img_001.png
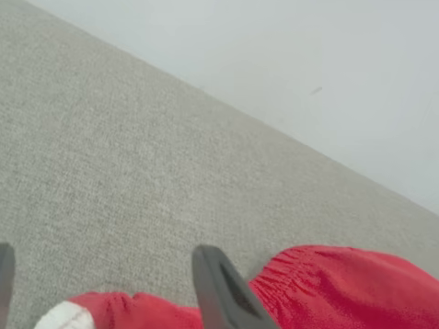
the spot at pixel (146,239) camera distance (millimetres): 209
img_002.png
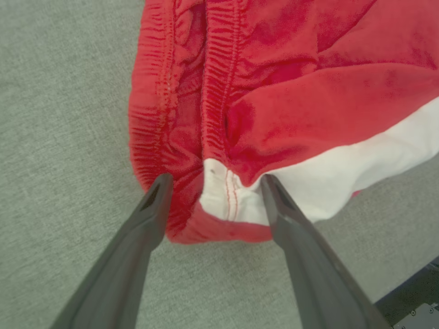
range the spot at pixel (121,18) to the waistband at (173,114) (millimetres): 78
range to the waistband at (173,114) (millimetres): 119
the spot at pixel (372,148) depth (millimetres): 124
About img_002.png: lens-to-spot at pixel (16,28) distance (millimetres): 128
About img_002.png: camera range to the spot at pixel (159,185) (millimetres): 96
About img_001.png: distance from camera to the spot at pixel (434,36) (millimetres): 597
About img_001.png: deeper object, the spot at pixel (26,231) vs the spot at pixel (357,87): spot at pixel (357,87)
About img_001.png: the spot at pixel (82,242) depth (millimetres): 185
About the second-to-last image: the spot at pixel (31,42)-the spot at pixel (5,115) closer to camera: spot at pixel (5,115)
